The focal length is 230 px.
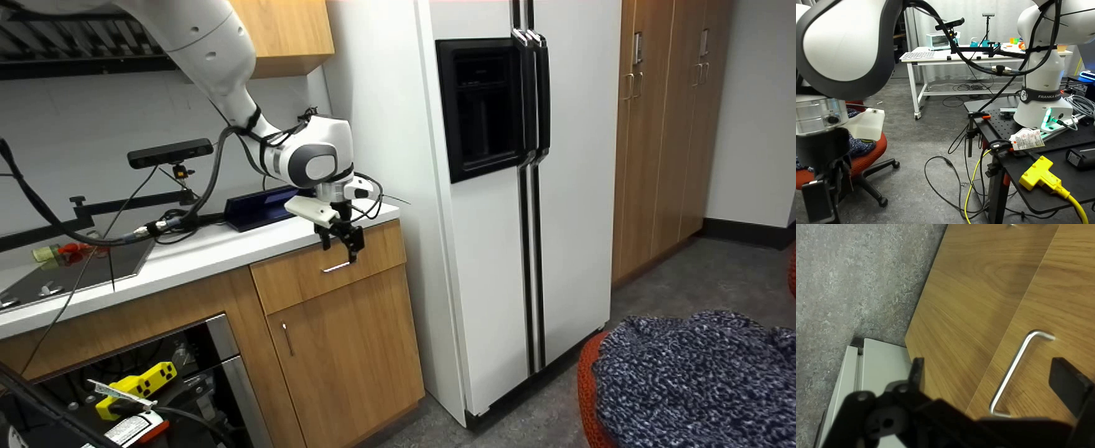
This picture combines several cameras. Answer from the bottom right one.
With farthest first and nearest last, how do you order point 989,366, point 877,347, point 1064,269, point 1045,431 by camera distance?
point 877,347
point 989,366
point 1064,269
point 1045,431

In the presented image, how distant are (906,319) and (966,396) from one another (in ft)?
2.161

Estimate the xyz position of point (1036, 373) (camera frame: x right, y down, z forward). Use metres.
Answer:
(0.097, 0.040, 0.249)

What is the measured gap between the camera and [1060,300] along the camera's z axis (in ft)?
0.814

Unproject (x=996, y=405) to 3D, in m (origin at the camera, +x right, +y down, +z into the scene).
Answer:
(0.057, 0.079, 0.264)

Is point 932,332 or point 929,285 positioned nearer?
point 932,332

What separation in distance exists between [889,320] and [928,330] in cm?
35.5

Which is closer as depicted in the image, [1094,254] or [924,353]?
[1094,254]

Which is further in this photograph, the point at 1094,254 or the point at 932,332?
the point at 932,332

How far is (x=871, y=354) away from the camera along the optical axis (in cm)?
83.7

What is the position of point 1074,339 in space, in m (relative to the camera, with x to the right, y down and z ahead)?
(0.120, 0.004, 0.221)

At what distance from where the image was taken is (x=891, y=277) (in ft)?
2.964

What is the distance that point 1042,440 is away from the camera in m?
0.086

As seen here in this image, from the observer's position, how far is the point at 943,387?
464mm

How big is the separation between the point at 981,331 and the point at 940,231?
0.636 m

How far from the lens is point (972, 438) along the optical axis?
76 mm

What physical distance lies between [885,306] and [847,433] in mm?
891

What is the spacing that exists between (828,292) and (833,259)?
123 mm

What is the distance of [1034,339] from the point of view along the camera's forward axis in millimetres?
265

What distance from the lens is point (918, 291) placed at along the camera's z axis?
95.0 cm

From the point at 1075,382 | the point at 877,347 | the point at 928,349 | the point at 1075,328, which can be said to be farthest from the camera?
the point at 877,347

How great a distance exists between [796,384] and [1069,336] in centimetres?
106.1

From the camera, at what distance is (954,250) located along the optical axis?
667mm
